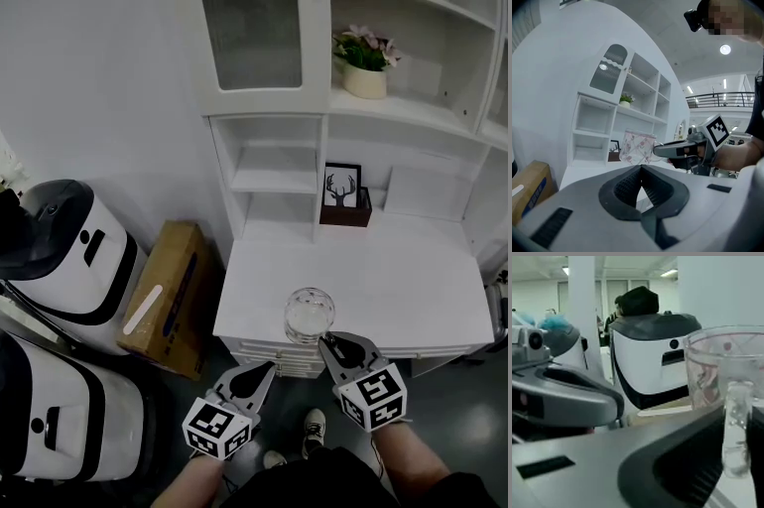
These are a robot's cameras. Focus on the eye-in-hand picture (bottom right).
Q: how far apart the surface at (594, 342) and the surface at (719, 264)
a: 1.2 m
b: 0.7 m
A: a
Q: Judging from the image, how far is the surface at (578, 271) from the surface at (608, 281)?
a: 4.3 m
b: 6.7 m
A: a
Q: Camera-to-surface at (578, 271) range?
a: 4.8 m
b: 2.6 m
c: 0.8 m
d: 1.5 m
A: d
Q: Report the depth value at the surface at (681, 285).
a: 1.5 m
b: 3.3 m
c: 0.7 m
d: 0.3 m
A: a
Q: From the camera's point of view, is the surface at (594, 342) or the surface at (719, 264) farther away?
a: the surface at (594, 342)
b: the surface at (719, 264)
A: a
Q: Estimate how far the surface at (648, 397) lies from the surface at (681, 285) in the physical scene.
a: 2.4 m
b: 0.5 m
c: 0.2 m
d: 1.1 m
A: d
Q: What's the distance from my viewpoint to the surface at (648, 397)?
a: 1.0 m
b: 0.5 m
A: a
